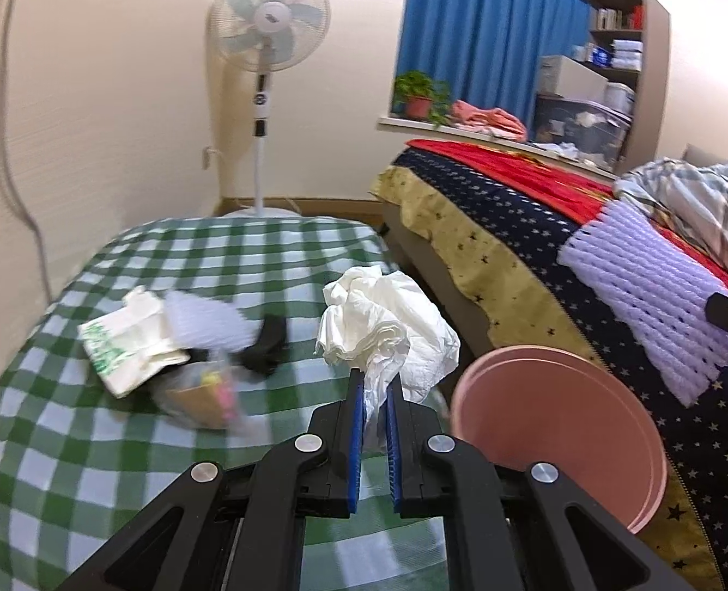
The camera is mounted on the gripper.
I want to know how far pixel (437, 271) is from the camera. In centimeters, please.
80.5 centimeters.
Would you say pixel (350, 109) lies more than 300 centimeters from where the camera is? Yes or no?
No
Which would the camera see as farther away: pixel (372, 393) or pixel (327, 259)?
Pixel (327, 259).
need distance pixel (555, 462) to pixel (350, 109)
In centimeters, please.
I get 152.0 centimeters.
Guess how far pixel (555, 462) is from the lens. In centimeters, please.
Close to 36.4 centimeters.
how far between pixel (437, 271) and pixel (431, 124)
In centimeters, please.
Just about 104.8 centimeters.
